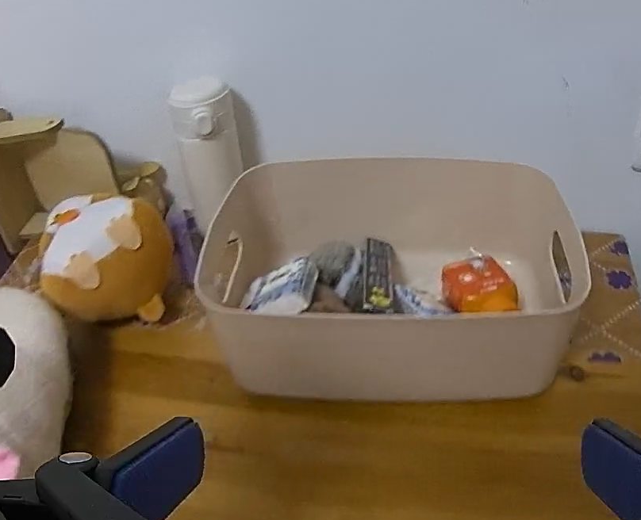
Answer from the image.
What's the range from the camera to pixel (69, 67) in cm? No need to be exact. Answer in JSON.
Answer:
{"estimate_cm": 61}
What's the range from the camera to pixel (462, 371) in cm? No need to be exact. Answer in JSON.
Answer:
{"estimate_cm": 42}
What's the range from the camera to pixel (547, 197) in cm? No need to be exact. Answer in JSON.
Answer:
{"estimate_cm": 50}
What's the range from the camera to pixel (72, 180) in cm? No need to be exact. Answer in JSON.
Answer:
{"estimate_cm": 64}
What's the range from the camera to pixel (461, 278) in cm? No need to be exact. Answer in JSON.
Answer:
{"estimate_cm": 49}
What's the range from the camera to pixel (500, 249) in cm? No need to be exact. Answer in JSON.
Answer:
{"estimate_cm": 57}
Please estimate how far pixel (462, 371) lies from pixel (547, 197). [cm] No need to be exact. Answer in JSON.
Answer:
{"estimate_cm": 19}
Is distance camera to pixel (599, 257) smaller than 90cm? Answer in JSON.
Answer:
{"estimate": true}
